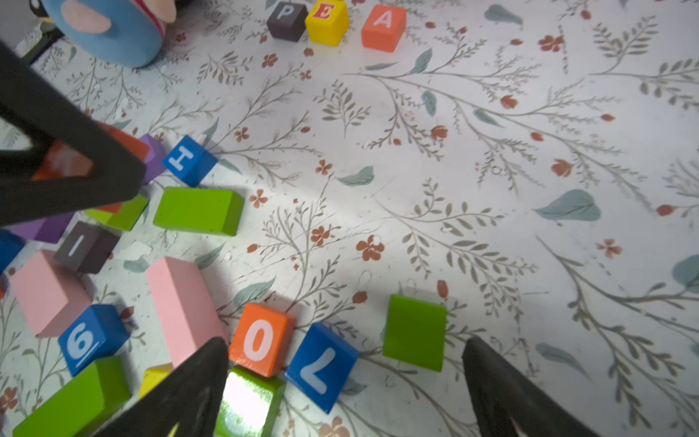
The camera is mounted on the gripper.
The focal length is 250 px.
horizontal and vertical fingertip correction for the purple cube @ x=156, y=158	Left: 16.1 centimeters and up: 3.6 centimeters
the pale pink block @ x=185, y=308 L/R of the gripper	Left
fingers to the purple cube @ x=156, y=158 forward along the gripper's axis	14.0 centimeters
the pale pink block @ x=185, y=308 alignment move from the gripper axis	Left: 9.3 centimeters and down: 2.0 centimeters
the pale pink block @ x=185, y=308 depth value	14.1 centimeters
